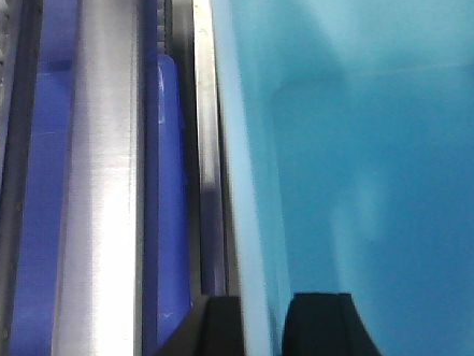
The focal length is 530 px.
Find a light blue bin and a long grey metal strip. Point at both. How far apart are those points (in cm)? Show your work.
Light blue bin: at (420, 94), depth: about 21.4 cm
Long grey metal strip: at (96, 342), depth: about 22.6 cm
Difference across the image: about 17.0 cm
Depth difference = 22.6 - 21.4 = 1.2 cm
Total distance = sqrt(difference across the image^2 + depth difference^2) = sqrt(17.0^2 + 1.2^2) = 17.0 cm
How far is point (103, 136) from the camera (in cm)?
26.4
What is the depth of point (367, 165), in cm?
20.7
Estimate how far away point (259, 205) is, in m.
0.101
